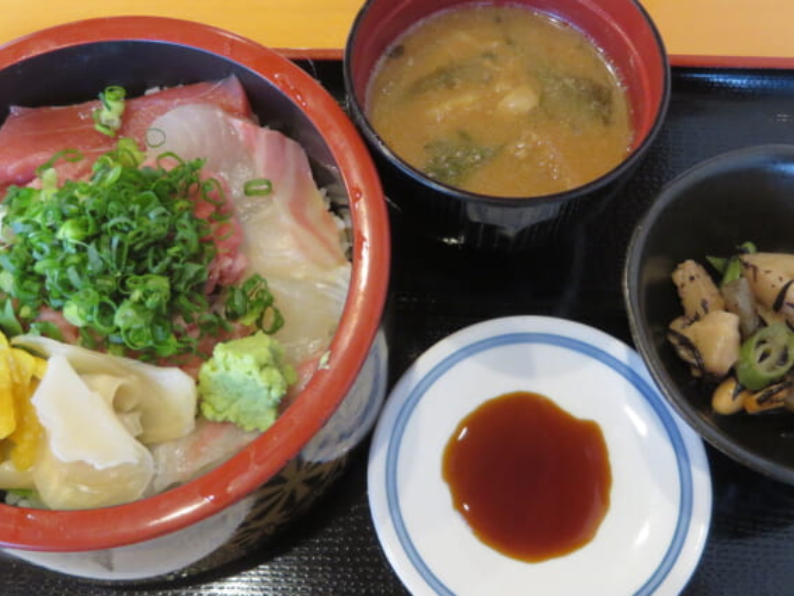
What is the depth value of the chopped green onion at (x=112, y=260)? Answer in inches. 10.6 inches
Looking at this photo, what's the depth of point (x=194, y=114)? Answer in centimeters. 30.0 centimeters
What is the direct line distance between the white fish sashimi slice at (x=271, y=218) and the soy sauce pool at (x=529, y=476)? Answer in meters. 0.118 meters
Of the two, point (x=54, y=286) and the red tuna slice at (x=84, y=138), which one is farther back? the red tuna slice at (x=84, y=138)
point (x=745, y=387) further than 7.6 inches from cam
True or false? true
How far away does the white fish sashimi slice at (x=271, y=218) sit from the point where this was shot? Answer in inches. 11.6 inches
